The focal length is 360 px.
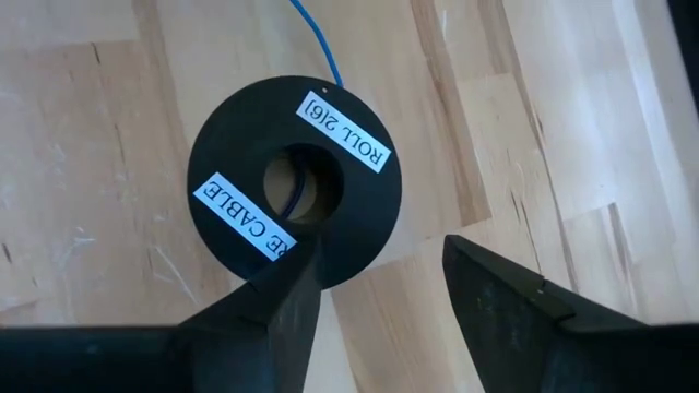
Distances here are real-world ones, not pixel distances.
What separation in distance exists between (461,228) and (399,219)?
3.0cm

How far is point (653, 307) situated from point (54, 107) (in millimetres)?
280

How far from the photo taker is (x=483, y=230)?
15.5cm

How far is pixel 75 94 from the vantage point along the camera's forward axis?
0.111 meters

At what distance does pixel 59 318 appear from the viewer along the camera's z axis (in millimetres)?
104

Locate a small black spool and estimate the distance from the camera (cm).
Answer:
[295,179], 12.4 cm

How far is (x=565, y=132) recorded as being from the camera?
0.176m

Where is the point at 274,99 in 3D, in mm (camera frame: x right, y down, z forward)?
(-21, -26, 100)

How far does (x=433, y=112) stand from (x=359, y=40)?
0.142 feet

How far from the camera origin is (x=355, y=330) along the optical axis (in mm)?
133

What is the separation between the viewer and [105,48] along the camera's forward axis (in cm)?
11.5

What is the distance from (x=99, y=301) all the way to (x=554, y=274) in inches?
7.25

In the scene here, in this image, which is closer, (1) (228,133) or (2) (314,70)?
(1) (228,133)

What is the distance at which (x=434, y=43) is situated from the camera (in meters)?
0.156

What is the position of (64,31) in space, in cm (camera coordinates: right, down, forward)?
(-9.1, -5.2, 11.2)

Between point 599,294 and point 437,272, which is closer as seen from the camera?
point 437,272

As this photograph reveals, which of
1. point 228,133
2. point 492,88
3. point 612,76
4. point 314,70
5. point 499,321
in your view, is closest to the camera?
point 499,321

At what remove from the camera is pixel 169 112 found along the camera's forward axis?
4.70 inches
